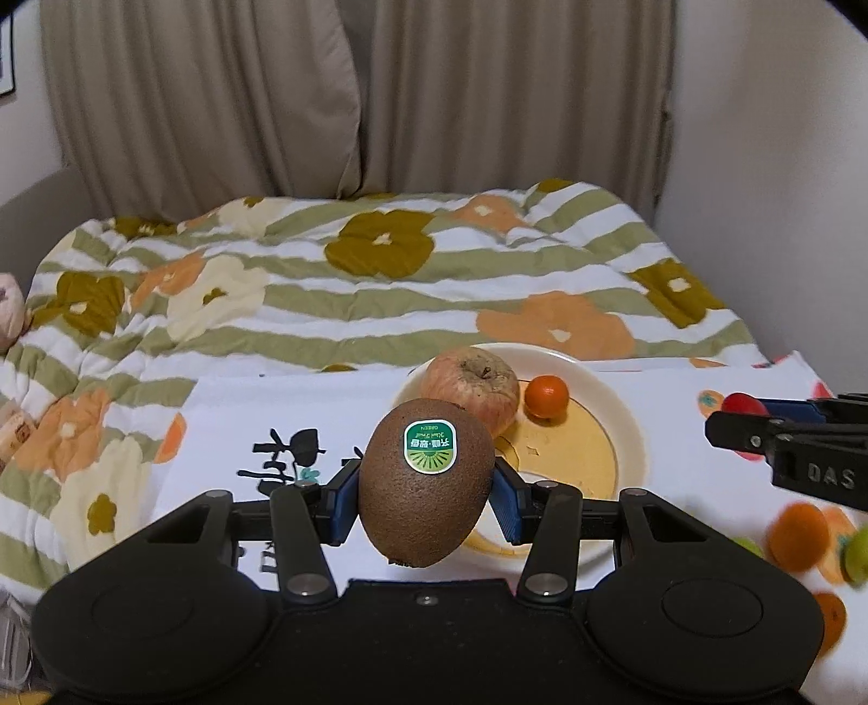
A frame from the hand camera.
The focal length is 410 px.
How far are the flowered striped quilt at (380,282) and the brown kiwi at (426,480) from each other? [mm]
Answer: 730 mm
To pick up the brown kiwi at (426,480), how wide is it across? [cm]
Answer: 4.3 cm
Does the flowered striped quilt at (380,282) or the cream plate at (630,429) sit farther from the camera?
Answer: The flowered striped quilt
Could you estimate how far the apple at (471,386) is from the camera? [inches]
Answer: 10.2 in
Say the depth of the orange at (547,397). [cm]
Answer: 29.9 cm
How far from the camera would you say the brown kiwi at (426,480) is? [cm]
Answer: 12.1 cm
